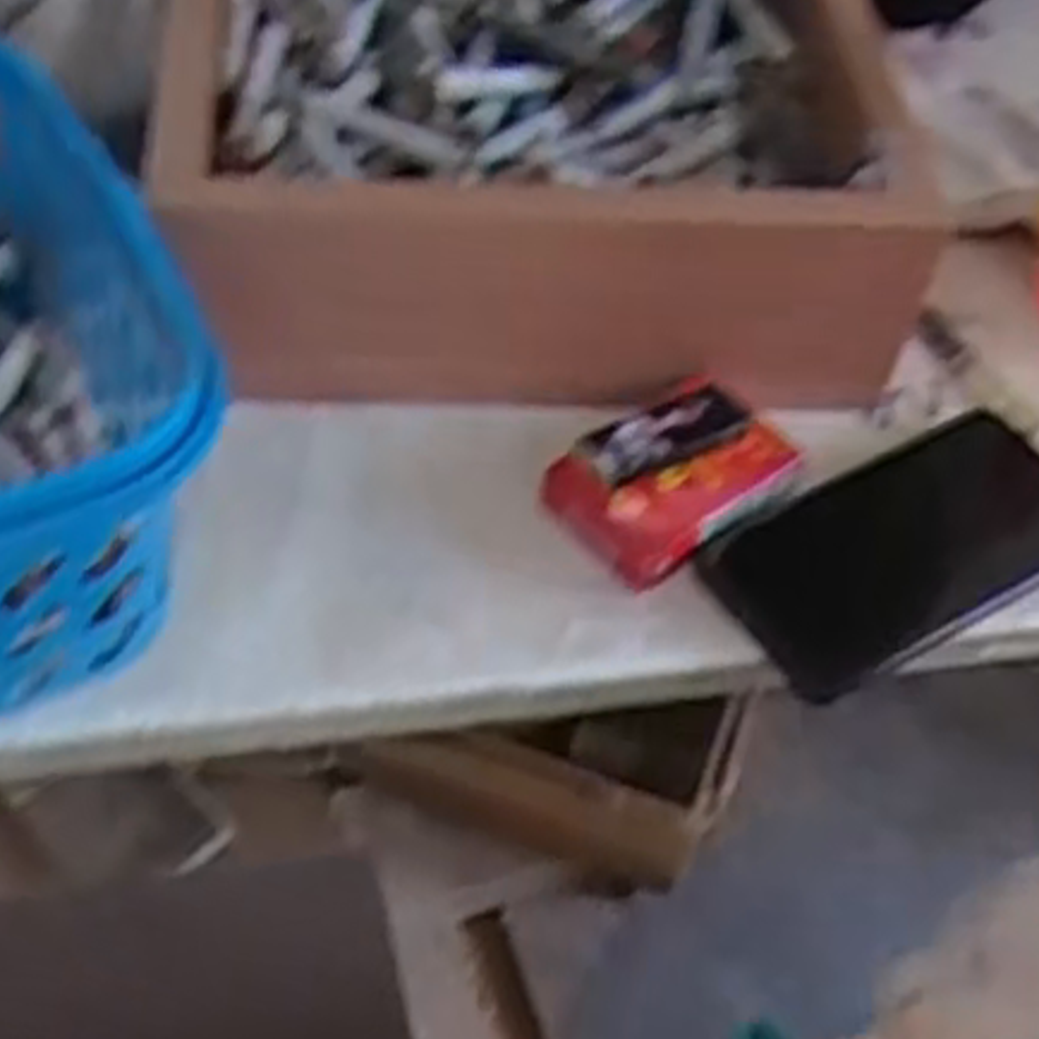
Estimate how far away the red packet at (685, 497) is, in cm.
59.3
